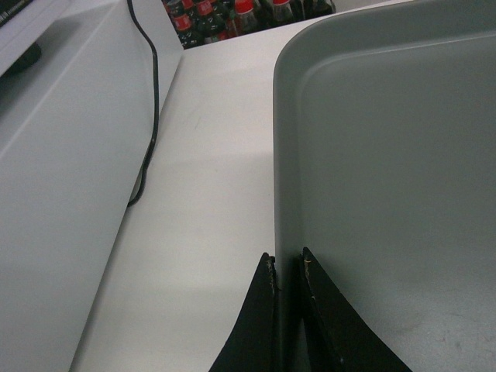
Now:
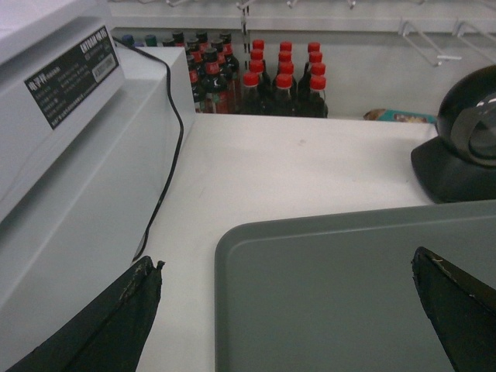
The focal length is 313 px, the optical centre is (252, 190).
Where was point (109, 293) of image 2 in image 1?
on the gripper
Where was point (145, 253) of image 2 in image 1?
[144, 195]
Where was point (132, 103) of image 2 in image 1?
[86, 28]
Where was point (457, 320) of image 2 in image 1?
on the gripper
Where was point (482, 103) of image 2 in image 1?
out of view
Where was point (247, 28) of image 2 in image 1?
out of view
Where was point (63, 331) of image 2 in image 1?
on the gripper
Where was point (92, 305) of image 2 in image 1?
on the gripper
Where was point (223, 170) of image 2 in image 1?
[218, 96]
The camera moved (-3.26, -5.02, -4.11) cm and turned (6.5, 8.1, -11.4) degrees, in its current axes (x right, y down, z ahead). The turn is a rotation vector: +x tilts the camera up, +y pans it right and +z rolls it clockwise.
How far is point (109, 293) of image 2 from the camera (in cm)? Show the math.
Same point in image 1: it moves with the camera, so can't triangulate
Depth by eye ≈ 7.9 cm
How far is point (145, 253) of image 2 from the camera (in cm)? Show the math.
Same point in image 1: (144, 195)
Lens distortion: small
With the camera's turn undone = (144, 195) rotated by (-6.5, -8.1, 11.4) degrees = (89, 204)
Parallax in x = 89 - 145 = -56 px
Pixels from centre = 89 - 252 = -163 px
Depth = (focal length · move right - pixels from centre · move ahead) / parallax = (313 · (-3.26) - (-163) · (-4.11)) / (-56) = (-1020.38 - 669.93) / (-56) = -1690.31 / (-56) = 30.2 cm
